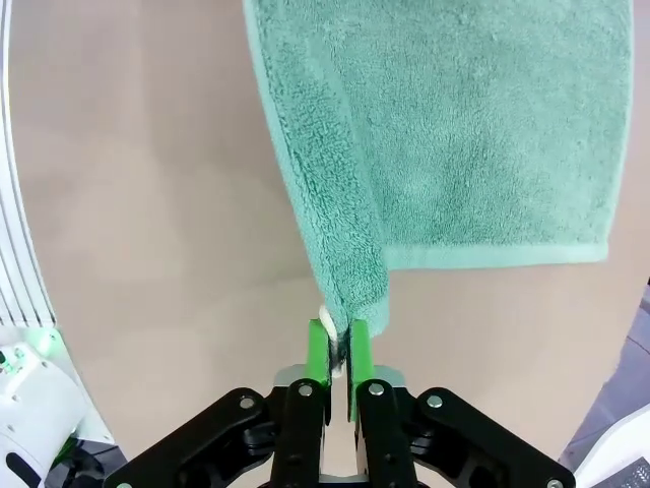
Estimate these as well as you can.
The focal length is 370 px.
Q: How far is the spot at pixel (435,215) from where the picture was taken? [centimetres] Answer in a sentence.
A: The distance between the lens and the spot at pixel (435,215) is 24.0 centimetres.
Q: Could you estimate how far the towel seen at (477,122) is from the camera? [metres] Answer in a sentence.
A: From the viewpoint of this photo, the towel seen at (477,122) is 0.217 metres away.
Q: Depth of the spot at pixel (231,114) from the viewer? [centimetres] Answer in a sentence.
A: The estimated depth of the spot at pixel (231,114) from the camera is 20.2 centimetres.
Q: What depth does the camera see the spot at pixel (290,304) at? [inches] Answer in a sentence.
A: The distance from the camera to the spot at pixel (290,304) is 10.2 inches.
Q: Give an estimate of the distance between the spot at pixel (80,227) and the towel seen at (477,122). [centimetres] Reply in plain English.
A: Straight-line distance, the spot at pixel (80,227) to the towel seen at (477,122): 28.0 centimetres.
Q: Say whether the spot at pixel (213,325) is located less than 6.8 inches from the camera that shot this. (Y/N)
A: N.
